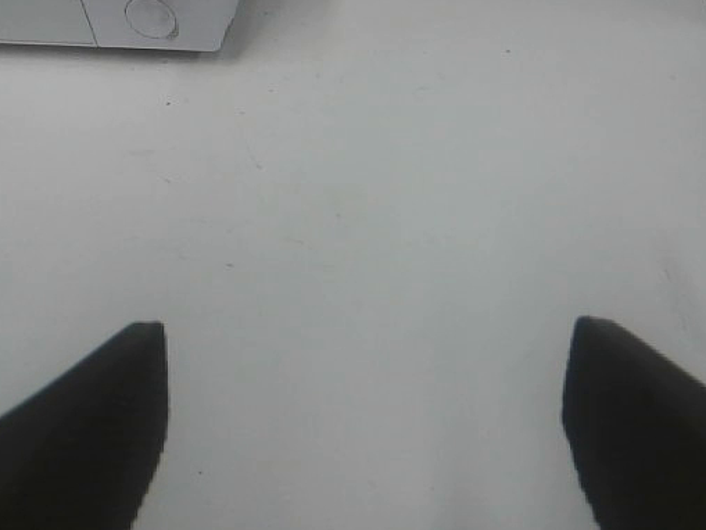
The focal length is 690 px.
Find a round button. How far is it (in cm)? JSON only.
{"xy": [150, 15], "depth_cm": 49.7}
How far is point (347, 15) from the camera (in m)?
0.581
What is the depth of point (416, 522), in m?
0.329
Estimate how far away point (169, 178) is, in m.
0.464
